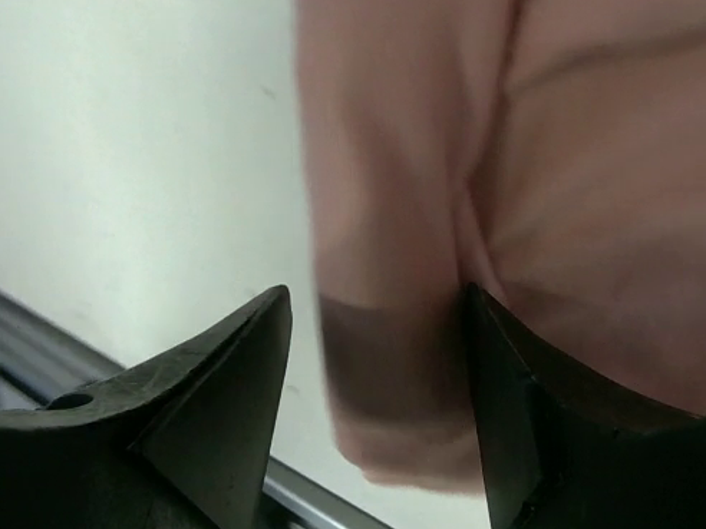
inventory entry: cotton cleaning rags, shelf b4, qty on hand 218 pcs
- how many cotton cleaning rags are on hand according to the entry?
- 218 pcs
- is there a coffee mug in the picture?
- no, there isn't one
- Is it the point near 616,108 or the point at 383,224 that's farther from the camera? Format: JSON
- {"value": "point at 383,224"}
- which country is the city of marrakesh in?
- morocco
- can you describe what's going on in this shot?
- a black two-fingered gripper is reaching in from the bottom of the frame toward a soft pinkish cloth with folds in it. the cloth is on a plain pale surface, and a grey metallic-looking bar runs across the lower left. the picture is a bit blurry.
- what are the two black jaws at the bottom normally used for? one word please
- gripping
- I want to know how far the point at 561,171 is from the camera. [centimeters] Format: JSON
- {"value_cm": 12.2}
